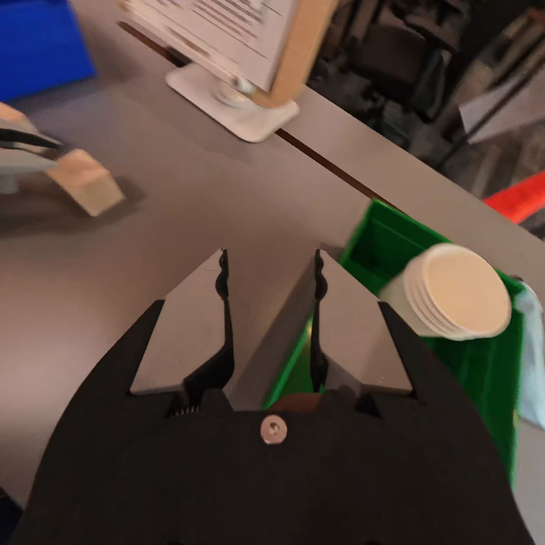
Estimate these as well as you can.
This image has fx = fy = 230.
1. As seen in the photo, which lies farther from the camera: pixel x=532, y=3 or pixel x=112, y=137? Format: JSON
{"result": "pixel x=532, y=3"}
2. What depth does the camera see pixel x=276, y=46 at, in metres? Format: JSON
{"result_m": 0.277}
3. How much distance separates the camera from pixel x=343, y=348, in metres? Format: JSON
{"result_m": 0.072}
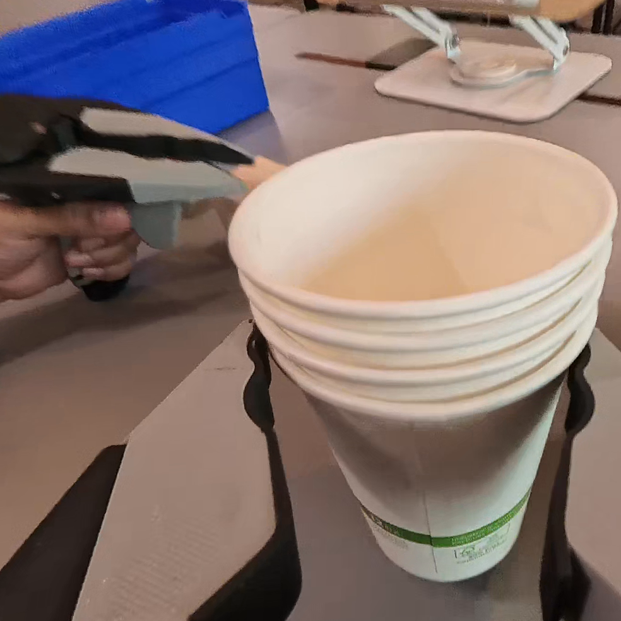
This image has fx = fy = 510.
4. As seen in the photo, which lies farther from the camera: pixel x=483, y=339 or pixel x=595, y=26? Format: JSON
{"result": "pixel x=595, y=26"}
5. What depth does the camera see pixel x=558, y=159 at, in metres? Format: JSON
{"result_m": 0.119}
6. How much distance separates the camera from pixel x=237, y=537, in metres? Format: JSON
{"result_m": 0.073}
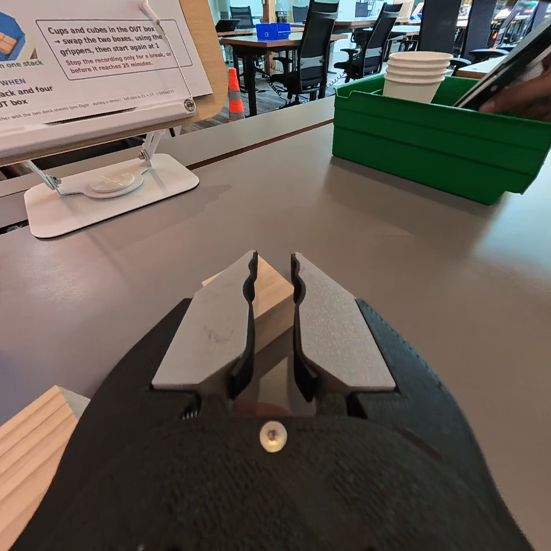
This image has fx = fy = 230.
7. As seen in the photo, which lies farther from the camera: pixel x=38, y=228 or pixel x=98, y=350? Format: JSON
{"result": "pixel x=38, y=228"}
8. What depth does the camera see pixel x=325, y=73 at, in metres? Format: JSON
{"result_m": 2.701}
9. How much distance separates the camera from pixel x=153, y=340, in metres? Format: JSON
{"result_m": 0.076}
